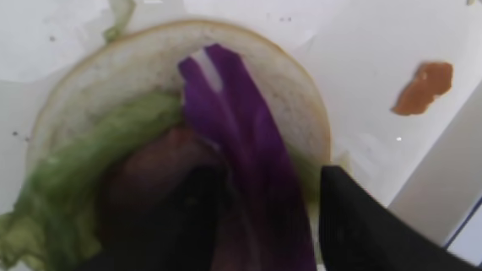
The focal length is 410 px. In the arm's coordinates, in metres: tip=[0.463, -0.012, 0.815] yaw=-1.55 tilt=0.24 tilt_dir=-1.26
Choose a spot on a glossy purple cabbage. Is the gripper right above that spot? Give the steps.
Glossy purple cabbage: at (246, 197)
Going straight down, the gripper lands at: (268, 196)
Gap right in the image: about -0.008 m
Gap up in the image: about 0.006 m
Image right, in the arm's axes = (cos(yaw), sin(yaw)) = (cos(-1.55), sin(-1.55)) = (0.021, -1.000)
Image up, in the arm's axes = (-sin(yaw), cos(yaw)) = (1.000, 0.021)
Move = gap right * image right + gap up * image up = -0.008 * (0.021, -1.000) + 0.006 * (1.000, 0.021) = (0.006, 0.008) m
New position = tip + move = (0.463, -0.012) + (0.006, 0.008) = (0.469, -0.004) m
Length of the move = sqrt(0.006^2 + 0.008^2) = 0.010 m
Lined up (within 0.02 m)? 0.010 < 0.02, so yes
